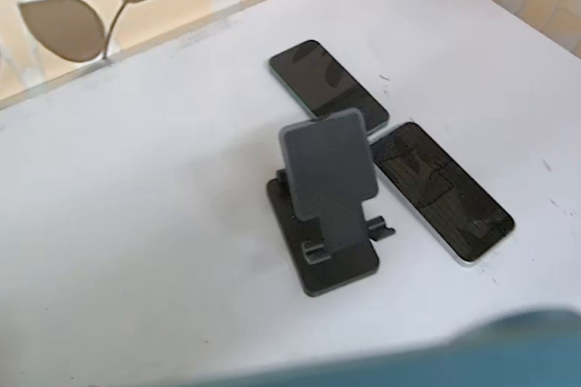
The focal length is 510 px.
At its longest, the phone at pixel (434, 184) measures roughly 14.2 cm.
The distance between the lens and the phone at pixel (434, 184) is 48.5 cm.
